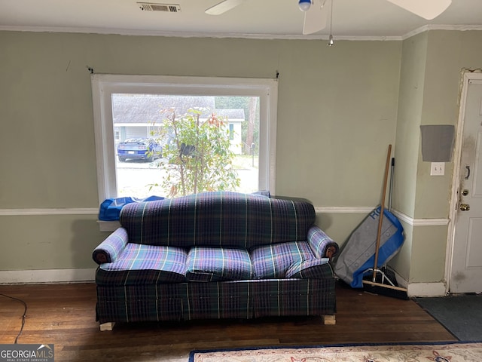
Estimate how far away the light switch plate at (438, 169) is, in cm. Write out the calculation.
Endpoints: (430, 169), (444, 169)
Physical size ≈ 12.4 cm
Size in the image = 444 - 430 = 14 px
Focal length ≈ 340 px
Depth = focal length · physical size / size in the image = 340 · 12.4 / 14 = 301.1 cm
